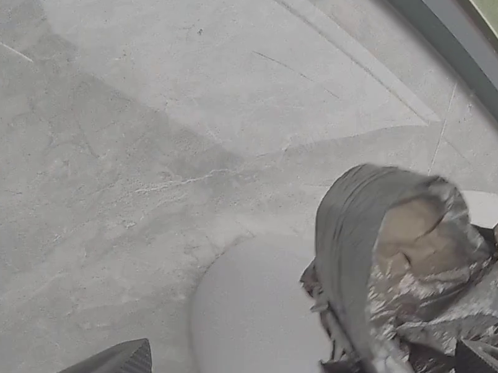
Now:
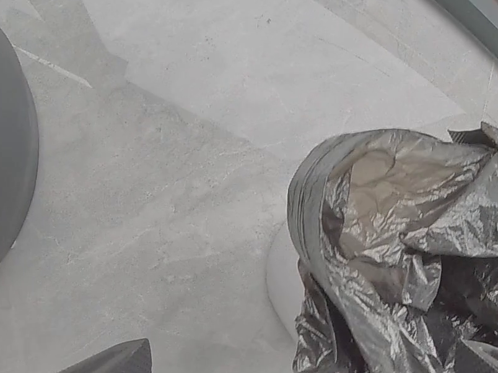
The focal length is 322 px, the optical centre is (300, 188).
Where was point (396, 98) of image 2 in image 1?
[344, 122]
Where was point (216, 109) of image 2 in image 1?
[132, 138]
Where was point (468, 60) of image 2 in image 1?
[429, 79]
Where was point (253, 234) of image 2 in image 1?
[175, 279]
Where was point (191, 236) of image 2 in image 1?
[106, 282]
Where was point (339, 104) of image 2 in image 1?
[277, 130]
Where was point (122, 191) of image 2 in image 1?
[29, 233]
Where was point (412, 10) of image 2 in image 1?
[371, 21]
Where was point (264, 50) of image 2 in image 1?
[191, 67]
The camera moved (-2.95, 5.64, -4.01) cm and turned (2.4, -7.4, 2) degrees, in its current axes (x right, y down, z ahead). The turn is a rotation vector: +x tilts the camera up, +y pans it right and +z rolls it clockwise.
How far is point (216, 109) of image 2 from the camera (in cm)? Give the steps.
In image 1: (132, 138)
Lens distortion: too large to triangulate
Depth by eye ≈ 33.7 cm
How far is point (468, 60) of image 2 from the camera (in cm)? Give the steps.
In image 1: (429, 79)
Lens distortion: too large to triangulate
Depth by eye ≈ 47.3 cm
